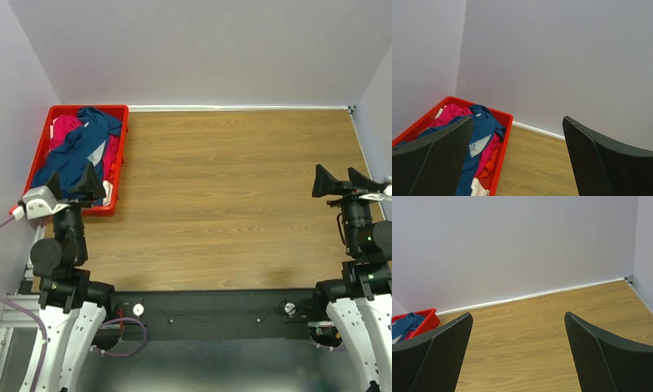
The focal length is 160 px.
What distance is the navy shirt at pixel (480,132) from the robot's fingertips?
Options: 0.145 m | 0.386 m | 0.630 m | 0.236 m
Answer:
0.386 m
